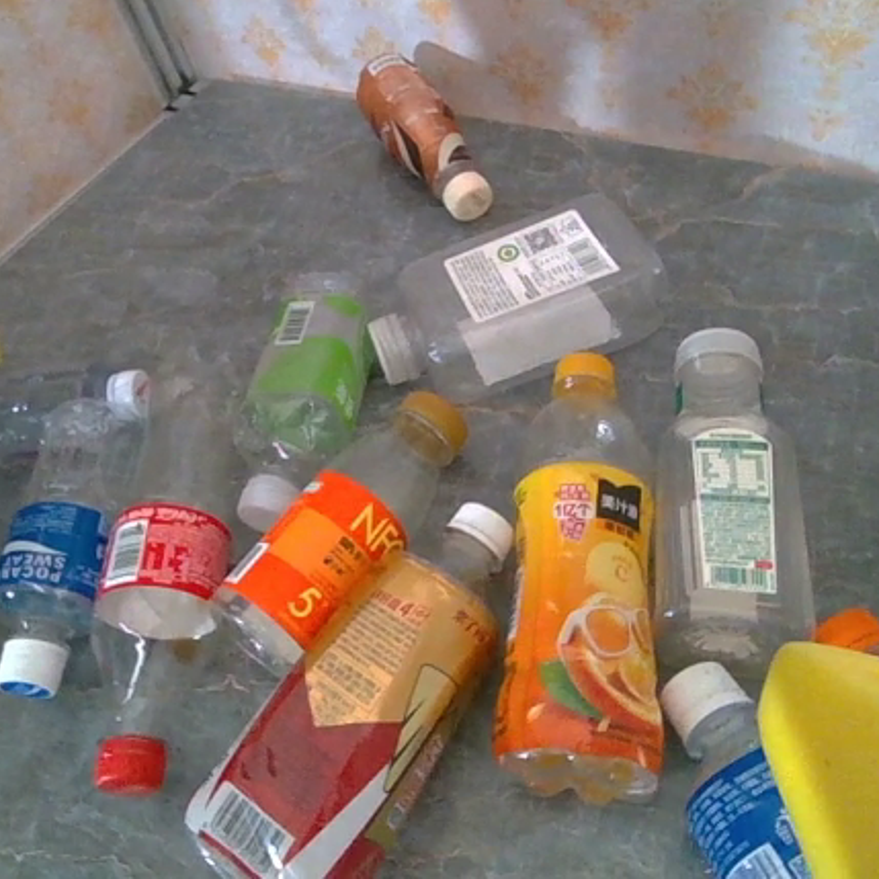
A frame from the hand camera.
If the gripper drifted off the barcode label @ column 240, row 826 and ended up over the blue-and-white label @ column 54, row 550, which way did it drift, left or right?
left
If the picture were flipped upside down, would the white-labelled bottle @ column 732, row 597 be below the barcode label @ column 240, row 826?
yes
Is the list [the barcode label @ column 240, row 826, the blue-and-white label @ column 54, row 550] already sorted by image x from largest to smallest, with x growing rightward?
yes
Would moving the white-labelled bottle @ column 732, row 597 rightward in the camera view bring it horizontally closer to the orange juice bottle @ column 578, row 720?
no
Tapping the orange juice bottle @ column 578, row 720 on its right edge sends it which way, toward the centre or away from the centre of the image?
toward the centre
